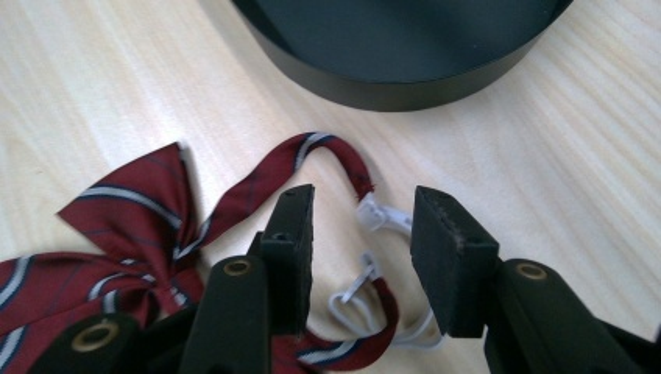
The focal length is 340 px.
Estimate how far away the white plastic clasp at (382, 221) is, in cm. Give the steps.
Real size ≈ 1.1 cm
Edges: (378, 230), (391, 207)
Size in pixels = sqrt((391 - 378)^2 + (230 - 207)^2) = 26 px
Distance from the camera = focal length * real size / size in pixels = 340 * 1.1 / 26 = 14.4 cm
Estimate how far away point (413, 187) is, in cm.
14.7
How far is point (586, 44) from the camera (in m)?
0.15
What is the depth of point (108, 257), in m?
0.14
